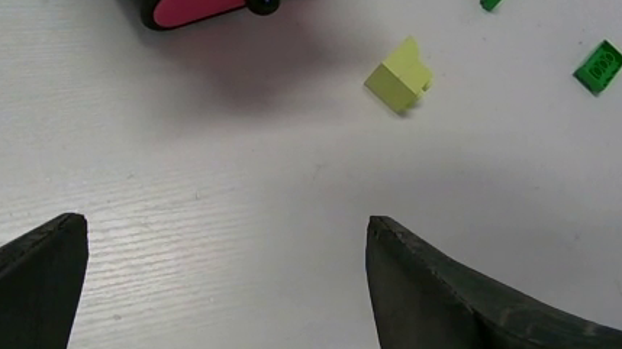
Q: From the tips of the fingers, how far forward along the approach axis is the pale yellow lego at column 402, row 78?
A: 26.4 cm
Q: The pale yellow lego at column 402, row 78 left of the gripper?
A: nope
